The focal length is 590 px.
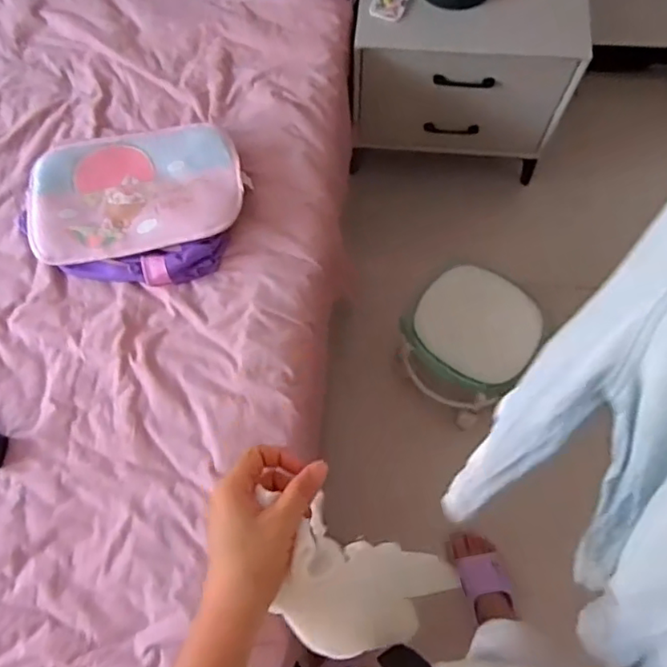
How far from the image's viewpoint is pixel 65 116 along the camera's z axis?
111.4 centimetres

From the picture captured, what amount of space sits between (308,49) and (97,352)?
705 mm

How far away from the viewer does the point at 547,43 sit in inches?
46.20

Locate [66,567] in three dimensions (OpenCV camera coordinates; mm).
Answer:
(-393, 337, 868)

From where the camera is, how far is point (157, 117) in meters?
1.12

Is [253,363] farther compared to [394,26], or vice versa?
[394,26]

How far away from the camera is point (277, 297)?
99.9 centimetres

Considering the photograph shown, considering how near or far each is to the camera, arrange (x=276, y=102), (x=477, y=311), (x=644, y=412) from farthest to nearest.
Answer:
(x=477, y=311) > (x=276, y=102) > (x=644, y=412)

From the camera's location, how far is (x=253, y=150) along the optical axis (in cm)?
109.0

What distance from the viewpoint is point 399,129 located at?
1.37 m

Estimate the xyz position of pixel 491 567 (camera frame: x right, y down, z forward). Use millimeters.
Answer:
(309, 460, 1219)

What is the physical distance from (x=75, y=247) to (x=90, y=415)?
0.921ft

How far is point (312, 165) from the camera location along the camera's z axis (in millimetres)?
1066

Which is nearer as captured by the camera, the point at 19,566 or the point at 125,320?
the point at 19,566

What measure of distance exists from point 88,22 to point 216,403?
2.788 ft

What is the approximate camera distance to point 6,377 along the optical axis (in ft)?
3.17

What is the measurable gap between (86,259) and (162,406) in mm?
277

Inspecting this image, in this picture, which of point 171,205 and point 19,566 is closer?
point 19,566

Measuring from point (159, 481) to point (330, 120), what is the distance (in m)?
0.73

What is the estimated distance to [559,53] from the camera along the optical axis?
1.17m

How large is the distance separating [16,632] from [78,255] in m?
0.56

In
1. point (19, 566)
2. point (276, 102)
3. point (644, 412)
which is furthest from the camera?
point (276, 102)

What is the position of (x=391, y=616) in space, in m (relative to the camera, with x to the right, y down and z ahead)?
(0.052, 0.261, 0.569)
